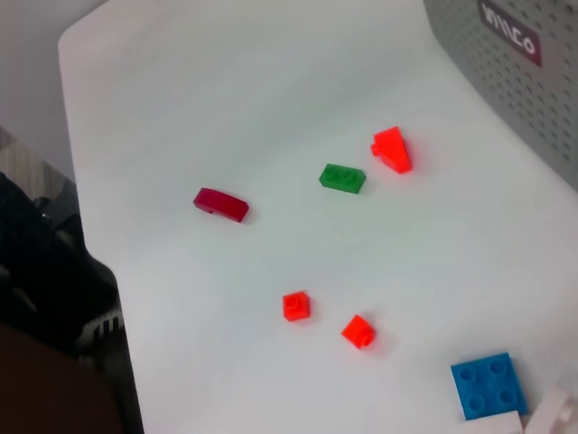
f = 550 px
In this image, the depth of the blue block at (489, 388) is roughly 28.7 centimetres.
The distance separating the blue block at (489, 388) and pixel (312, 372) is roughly 10.6 centimetres.
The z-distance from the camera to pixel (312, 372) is 34.3 centimetres.
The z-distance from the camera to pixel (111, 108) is 59.5 centimetres.
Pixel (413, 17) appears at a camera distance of 47.4 centimetres.
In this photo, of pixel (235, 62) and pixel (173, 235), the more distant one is pixel (235, 62).
